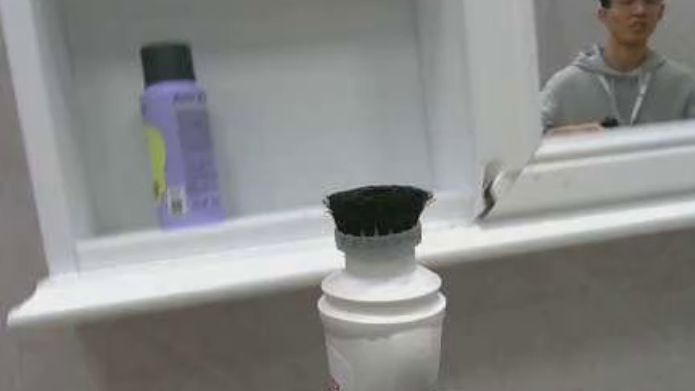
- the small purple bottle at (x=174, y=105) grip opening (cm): 4.0
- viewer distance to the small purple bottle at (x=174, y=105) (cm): 41.3
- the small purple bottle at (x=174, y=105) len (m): 0.121
